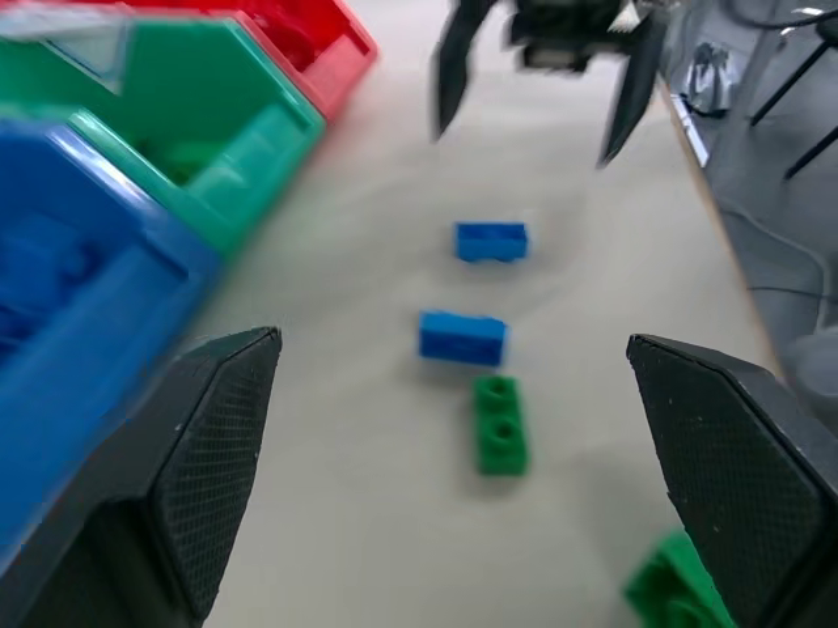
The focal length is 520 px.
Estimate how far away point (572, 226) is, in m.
0.249
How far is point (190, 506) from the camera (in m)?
0.062
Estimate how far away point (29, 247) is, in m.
0.181
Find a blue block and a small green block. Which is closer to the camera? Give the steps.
Blue block: pixel (449, 336), depth ≈ 19.0 cm
Small green block: pixel (502, 435), depth ≈ 16.6 cm
Comparison: 16.6 < 19.0
Closer to the camera: small green block
